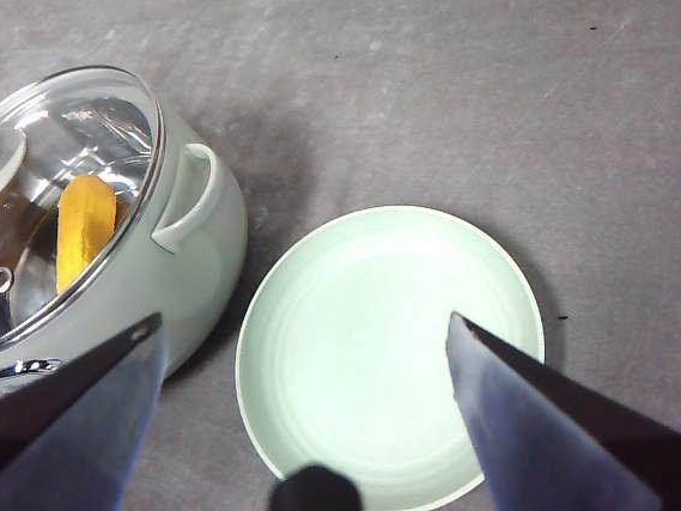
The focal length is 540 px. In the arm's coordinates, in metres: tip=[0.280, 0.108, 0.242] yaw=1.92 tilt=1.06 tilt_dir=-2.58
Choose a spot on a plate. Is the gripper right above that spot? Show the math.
Plate: pixel (344, 382)
Where the gripper would land: (441, 496)
Offset right in the image ≈ -0.055 m
Offset up in the image ≈ 0.073 m
Image right, in the arm's axes = (cos(yaw), sin(yaw)) = (cos(1.92), sin(1.92)) = (-0.342, 0.940)
Image up, in the arm's axes = (-sin(yaw), cos(yaw)) = (-0.940, -0.342)
Move = offset right × image right + offset up × image up = -0.055 × (-0.342, 0.940) + 0.073 × (-0.940, -0.342) = (-0.050, -0.077) m
Goal = tip + move = (0.280, 0.108) + (-0.050, -0.077) = (0.230, 0.031) m
Distance to move = √((-0.050)² + (-0.077)²) = 0.092 m
Lined up (within 0.02 m)? 0.092 ≥ 0.02, so no
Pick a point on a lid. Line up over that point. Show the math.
Lid: pixel (1, 169)
Where the gripper would land: (441, 496)
Offset right in the image ≈ -0.259 m
Offset up in the image ≈ 0.203 m
Image right, in the arm's axes = (cos(yaw), sin(yaw)) = (cos(1.92), sin(1.92)) = (-0.342, 0.940)
Image up, in the arm's axes = (-sin(yaw), cos(yaw)) = (-0.940, -0.342)
Move = offset right × image right + offset up × image up = -0.259 × (-0.342, 0.940) + 0.203 × (-0.940, -0.342) = (-0.102, -0.313) m
Goal = tip + move = (0.280, 0.108) + (-0.102, -0.313) = (0.178, -0.205) m
Distance to move = √((-0.102)² + (-0.313)²) = 0.329 m
Already lined up (within 0.02 m)? 0.329 ≥ 0.02, so no
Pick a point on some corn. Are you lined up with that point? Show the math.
Corn: pixel (86, 202)
Where the gripper would land: (441, 496)
Offset right in the image ≈ -0.244 m
Offset up in the image ≈ 0.220 m
Image right, in the arm's axes = (cos(yaw), sin(yaw)) = (cos(1.92), sin(1.92)) = (-0.342, 0.940)
Image up, in the arm's axes = (-sin(yaw), cos(yaw)) = (-0.940, -0.342)
Move = offset right × image right + offset up × image up = -0.244 × (-0.342, 0.940) + 0.220 × (-0.940, -0.342) = (-0.123, -0.305) m
Goal = tip + move = (0.280, 0.108) + (-0.123, -0.305) = (0.157, -0.197) m
Distance to move = √((-0.123)² + (-0.305)²) = 0.329 m
Lined up (within 0.02 m)? 0.329 ≥ 0.02, so no
